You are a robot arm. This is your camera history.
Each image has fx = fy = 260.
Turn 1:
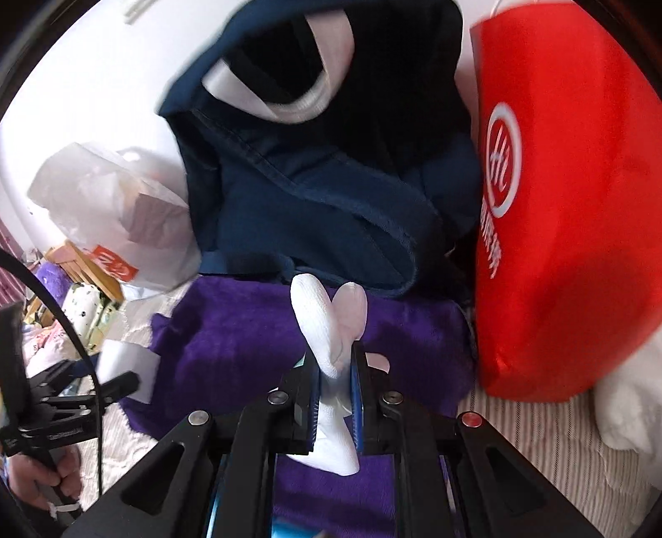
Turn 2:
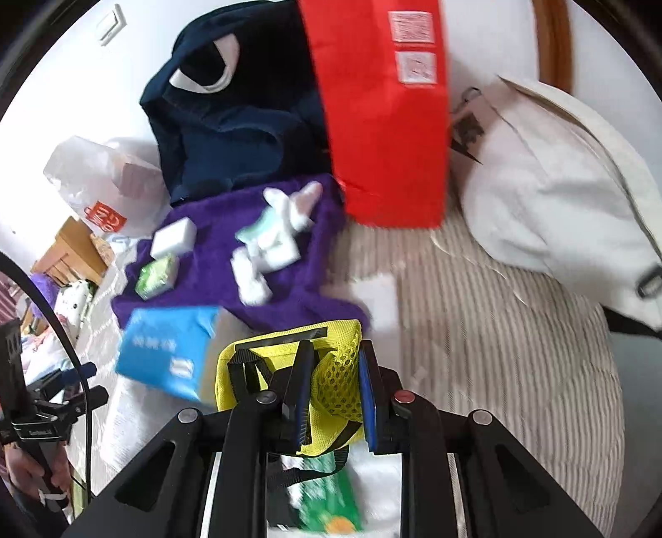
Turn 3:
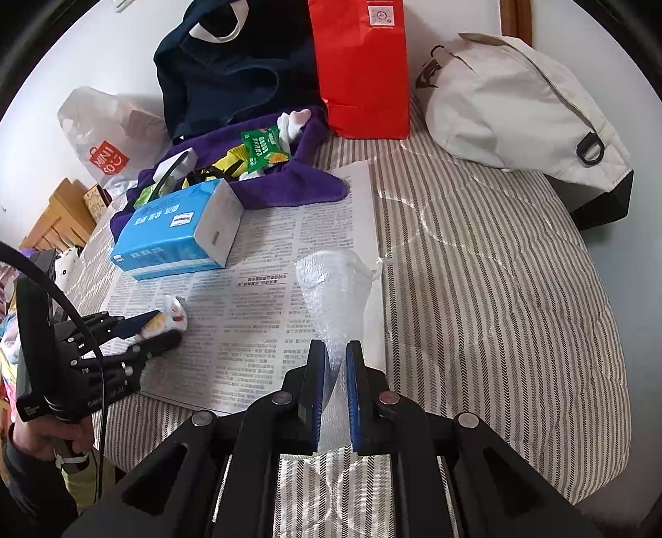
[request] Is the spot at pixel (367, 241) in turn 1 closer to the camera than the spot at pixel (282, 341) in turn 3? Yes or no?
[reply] No
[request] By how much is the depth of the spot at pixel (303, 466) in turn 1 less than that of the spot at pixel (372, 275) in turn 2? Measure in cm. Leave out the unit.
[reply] 9.8
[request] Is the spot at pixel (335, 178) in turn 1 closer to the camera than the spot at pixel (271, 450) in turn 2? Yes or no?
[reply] No
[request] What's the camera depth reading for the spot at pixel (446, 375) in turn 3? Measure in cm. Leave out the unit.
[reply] 14.9
